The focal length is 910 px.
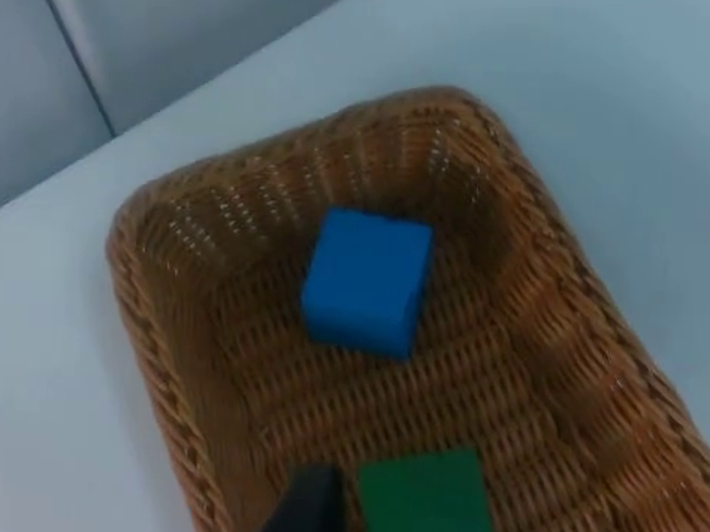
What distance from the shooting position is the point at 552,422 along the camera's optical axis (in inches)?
16.74

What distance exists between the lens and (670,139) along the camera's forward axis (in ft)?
1.662

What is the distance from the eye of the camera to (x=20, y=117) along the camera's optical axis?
1.663 feet

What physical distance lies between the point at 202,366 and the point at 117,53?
0.200 meters

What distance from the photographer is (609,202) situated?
0.490m

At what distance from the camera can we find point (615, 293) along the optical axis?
46.6 cm

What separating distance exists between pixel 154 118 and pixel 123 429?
182mm

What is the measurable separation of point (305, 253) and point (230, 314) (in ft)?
0.165

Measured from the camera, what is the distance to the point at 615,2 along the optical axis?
55.2 cm

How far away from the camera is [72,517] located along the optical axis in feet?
1.405

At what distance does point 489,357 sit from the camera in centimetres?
44.2

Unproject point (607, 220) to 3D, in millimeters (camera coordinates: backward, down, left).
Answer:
(-485, -24, -134)

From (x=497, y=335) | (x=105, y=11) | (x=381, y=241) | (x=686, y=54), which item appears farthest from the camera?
(x=686, y=54)

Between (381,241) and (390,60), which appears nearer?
(381,241)

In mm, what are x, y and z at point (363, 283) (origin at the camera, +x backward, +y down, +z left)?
(-405, 8, -4)

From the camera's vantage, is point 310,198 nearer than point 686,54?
Yes
